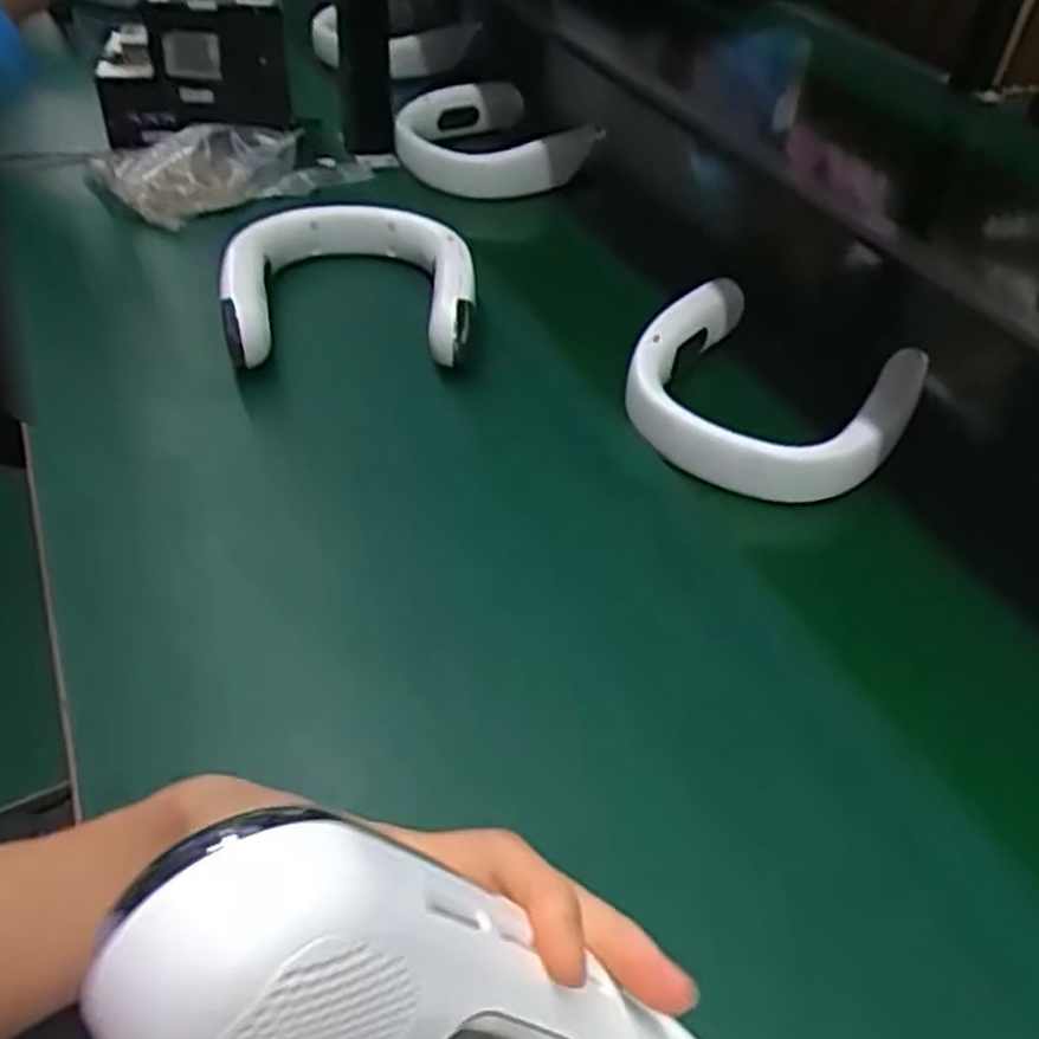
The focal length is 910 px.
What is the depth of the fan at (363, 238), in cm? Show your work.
Edge pixels: (218, 287), (476, 286)
Actual size ≈ 20.2 cm
Size in pixels = √((476 − 218)² + (287 − 286)²) = 258 px
Depth = focal length × actual size ÷ size in pixels = 910 × 20.2 ÷ 258 = 71.2 cm
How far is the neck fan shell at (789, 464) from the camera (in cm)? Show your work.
Edge pixels: (632, 351), (894, 449)
Actual size ≈ 20.2 cm
Size in pixels = √((894 − 632)² + (449 − 351)²) = 280 px
Depth = focal length × actual size ÷ size in pixels = 910 × 20.2 ÷ 280 = 65.7 cm
